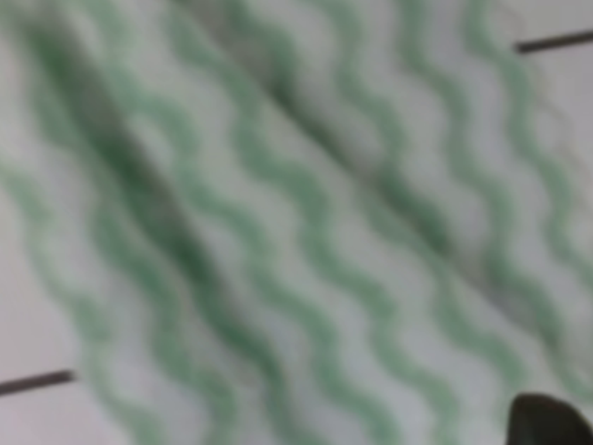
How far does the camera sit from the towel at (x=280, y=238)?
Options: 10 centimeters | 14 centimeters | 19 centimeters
19 centimeters
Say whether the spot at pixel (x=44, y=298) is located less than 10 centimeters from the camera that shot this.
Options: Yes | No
No
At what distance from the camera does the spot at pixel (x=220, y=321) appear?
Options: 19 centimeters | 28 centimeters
19 centimeters
